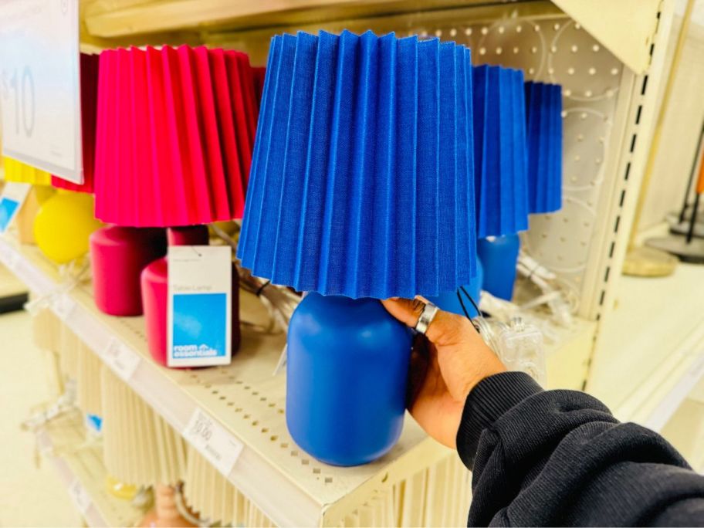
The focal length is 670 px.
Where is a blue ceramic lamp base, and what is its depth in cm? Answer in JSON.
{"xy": [345, 378], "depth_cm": 47.2}
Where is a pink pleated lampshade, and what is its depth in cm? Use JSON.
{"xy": [174, 135], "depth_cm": 56.6}
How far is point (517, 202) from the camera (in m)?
0.61
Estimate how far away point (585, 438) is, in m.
0.40
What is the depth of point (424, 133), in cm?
42.9
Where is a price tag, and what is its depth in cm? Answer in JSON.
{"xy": [199, 306], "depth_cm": 60.5}
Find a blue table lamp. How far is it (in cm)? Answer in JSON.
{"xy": [358, 219], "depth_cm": 42.4}
